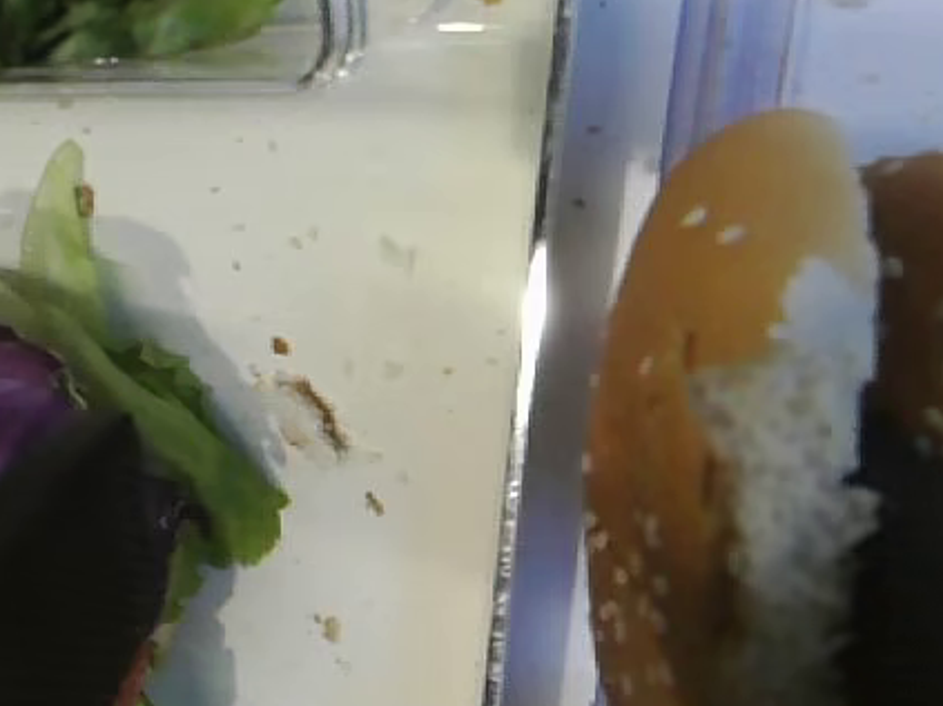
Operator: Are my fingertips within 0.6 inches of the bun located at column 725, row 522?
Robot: No.
